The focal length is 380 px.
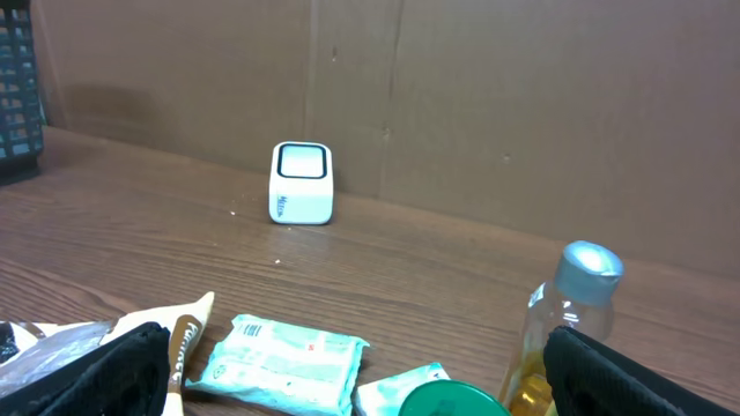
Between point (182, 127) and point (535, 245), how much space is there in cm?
68.9

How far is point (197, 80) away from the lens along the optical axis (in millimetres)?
698

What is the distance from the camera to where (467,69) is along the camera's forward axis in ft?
1.770

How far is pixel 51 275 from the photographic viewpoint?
0.386m

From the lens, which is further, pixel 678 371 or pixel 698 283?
pixel 698 283

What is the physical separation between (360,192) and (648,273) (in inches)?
17.66

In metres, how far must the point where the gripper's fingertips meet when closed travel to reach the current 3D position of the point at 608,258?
0.174

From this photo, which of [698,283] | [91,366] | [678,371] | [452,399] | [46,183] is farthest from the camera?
[46,183]

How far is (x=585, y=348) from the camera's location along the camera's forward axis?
80 mm

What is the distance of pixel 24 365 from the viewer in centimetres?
25.2

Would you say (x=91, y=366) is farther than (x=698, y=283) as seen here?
No

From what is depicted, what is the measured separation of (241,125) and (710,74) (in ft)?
2.291

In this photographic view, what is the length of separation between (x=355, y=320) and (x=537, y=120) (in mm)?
381

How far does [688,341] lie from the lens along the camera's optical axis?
0.400 m

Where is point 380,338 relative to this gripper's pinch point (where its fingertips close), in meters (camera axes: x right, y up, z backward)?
(0.014, -0.091, -0.263)

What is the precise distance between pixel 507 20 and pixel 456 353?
1.412ft

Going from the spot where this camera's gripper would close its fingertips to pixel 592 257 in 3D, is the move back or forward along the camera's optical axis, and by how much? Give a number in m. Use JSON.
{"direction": "forward", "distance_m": 0.112}

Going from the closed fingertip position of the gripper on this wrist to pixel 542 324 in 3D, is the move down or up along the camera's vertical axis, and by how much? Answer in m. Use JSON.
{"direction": "down", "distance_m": 0.035}

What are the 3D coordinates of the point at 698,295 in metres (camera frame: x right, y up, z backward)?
(0.436, -0.117, -0.487)

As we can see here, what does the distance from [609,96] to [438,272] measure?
1.072ft

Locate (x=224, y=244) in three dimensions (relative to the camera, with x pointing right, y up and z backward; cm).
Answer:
(-18.1, -4.9, -47.8)

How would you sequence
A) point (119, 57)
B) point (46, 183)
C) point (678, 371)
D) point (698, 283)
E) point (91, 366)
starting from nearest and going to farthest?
point (91, 366) < point (678, 371) < point (698, 283) < point (46, 183) < point (119, 57)

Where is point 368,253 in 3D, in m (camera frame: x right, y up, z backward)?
(0.002, -0.062, -0.495)

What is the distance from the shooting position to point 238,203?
0.586 metres

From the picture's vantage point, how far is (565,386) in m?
0.086

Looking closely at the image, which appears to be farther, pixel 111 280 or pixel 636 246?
pixel 636 246

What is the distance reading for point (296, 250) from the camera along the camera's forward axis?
19.08 inches
